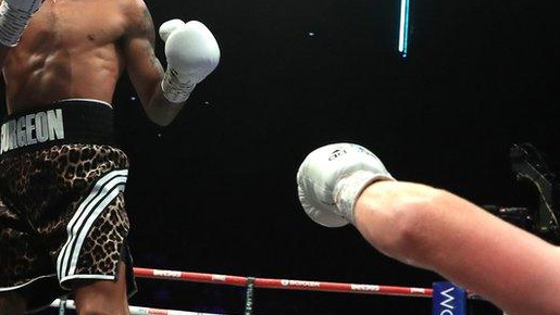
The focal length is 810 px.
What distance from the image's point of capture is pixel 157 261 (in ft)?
35.0

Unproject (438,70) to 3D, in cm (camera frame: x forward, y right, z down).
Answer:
(988, 192, -106)

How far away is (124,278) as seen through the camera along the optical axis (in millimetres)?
1948

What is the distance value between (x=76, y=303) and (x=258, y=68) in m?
8.23

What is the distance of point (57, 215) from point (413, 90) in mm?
8377

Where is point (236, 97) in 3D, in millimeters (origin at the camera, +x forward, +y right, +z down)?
(10207, -549, -757)

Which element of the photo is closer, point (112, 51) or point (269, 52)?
point (112, 51)

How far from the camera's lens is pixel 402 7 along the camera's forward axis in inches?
369

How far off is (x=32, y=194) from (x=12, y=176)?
10cm

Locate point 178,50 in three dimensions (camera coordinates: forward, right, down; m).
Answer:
(2.11, -0.26, -0.28)

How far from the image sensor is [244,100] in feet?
33.5

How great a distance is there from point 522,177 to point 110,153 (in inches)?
93.8

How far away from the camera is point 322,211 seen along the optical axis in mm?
950

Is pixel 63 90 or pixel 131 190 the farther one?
pixel 131 190

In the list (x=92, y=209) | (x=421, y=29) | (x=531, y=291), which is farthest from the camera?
(x=421, y=29)

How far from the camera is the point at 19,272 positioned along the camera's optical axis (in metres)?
1.98

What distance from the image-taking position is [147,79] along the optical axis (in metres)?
2.28

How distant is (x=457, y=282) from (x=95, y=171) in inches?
56.6

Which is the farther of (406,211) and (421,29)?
(421,29)

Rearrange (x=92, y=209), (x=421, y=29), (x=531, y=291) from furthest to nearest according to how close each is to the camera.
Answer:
(x=421, y=29)
(x=92, y=209)
(x=531, y=291)

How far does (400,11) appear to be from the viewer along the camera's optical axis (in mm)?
9525

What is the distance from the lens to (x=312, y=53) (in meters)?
9.87

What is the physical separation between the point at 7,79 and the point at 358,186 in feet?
5.24
